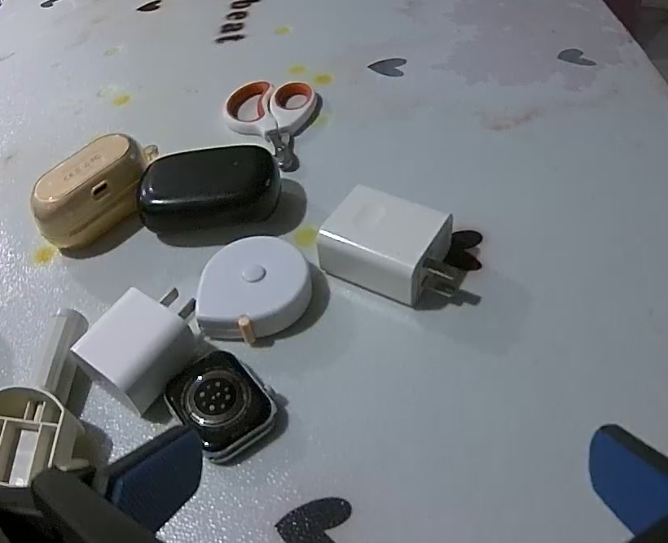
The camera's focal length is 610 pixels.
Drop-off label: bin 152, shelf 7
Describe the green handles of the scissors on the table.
The scissors' handles are not green; they are white and orange.

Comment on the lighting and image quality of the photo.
The photo is somewhat dim and grainy, with soft shadows beside the objects.

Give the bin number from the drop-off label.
Bin 152

Please tell me the depth of the round tape measure seen at (254, 296) as seen from the camera. (Unit: cm) Reply in plain English.
The scene depth at the round tape measure seen at (254, 296) is 27.2 cm.

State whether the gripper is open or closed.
The gripper is open, with its two jaws far apart.

How much distance separates the camera from the white plastic holder seen at (18, 437) (cm)? Reply in plain English.
In camera coordinates, the white plastic holder seen at (18, 437) has a depth of 23.6 cm.

